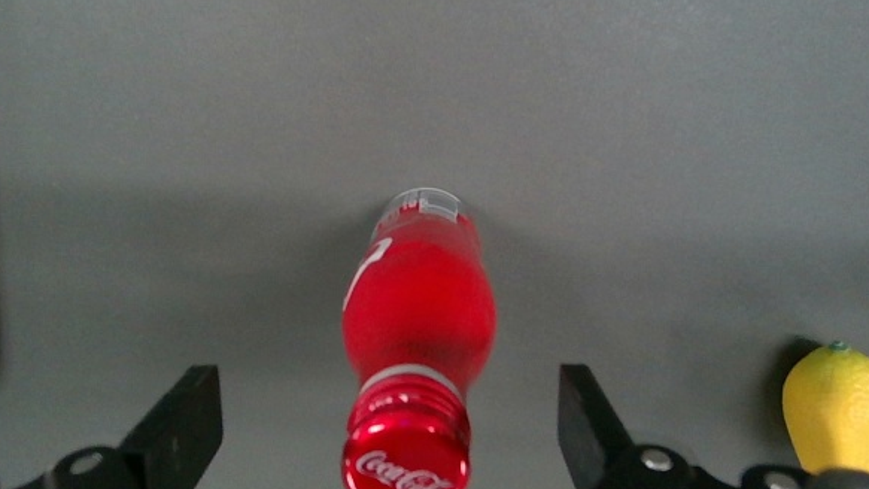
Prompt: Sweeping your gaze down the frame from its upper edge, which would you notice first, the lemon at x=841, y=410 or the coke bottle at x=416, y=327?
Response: the coke bottle

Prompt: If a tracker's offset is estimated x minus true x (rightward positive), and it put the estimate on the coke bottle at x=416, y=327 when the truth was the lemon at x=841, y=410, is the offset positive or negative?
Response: negative

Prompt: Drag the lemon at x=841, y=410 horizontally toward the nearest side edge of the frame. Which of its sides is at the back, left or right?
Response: left

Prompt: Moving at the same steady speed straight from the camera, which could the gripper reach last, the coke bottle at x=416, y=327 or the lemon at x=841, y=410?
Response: the lemon

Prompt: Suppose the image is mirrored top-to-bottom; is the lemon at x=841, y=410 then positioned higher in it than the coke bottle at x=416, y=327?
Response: yes

